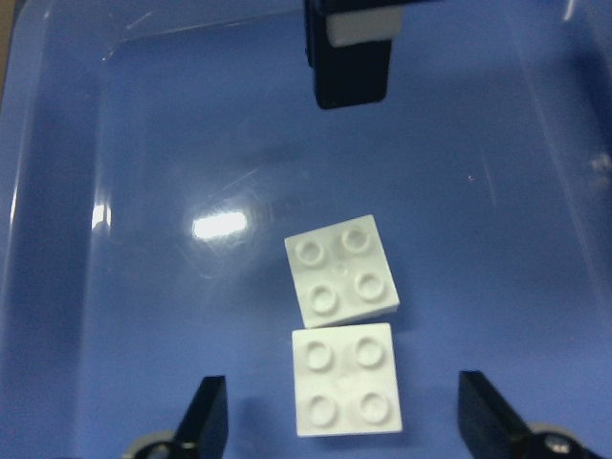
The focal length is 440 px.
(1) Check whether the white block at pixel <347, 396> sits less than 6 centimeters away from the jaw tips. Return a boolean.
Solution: True
